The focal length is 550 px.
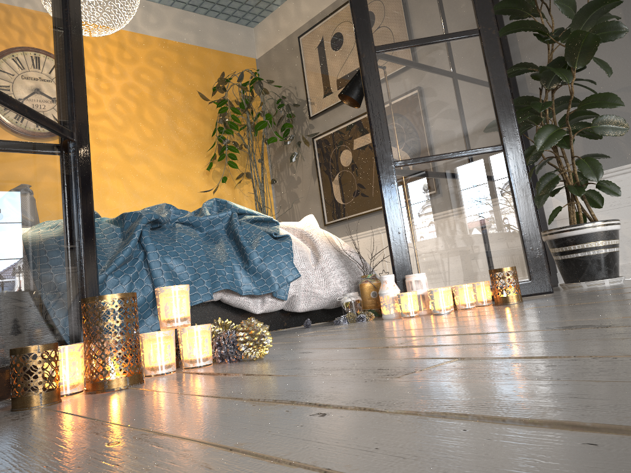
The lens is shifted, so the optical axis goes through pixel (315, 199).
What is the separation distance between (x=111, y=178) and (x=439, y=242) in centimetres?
299

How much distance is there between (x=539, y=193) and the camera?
268cm

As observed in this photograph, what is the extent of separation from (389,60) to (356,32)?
0.21 m

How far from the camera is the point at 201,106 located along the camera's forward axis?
16.7 feet

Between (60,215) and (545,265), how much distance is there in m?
1.86

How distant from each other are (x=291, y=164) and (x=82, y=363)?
4.15 metres

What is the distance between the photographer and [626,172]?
9.62ft

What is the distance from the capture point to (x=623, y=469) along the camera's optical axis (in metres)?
0.32

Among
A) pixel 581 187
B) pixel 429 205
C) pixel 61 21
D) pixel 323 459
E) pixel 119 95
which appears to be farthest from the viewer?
pixel 119 95

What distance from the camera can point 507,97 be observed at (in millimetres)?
2423

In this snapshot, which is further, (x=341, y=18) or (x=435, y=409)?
(x=341, y=18)

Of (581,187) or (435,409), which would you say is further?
(581,187)

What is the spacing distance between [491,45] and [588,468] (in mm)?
2387

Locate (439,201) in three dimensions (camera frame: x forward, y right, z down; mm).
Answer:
(2390, 544, 11)

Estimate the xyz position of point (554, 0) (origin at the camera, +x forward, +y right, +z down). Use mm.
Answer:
(2390, 1049, -873)

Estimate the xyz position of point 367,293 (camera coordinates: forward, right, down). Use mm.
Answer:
(2459, 235, 425)

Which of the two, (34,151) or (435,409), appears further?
(34,151)

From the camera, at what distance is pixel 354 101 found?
10.6ft

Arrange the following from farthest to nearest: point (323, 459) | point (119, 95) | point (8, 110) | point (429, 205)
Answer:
1. point (119, 95)
2. point (429, 205)
3. point (8, 110)
4. point (323, 459)

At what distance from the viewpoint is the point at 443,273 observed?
234cm

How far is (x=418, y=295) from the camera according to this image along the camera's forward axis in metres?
2.18

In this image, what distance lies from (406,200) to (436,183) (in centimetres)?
15

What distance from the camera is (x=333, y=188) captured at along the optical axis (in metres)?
4.70
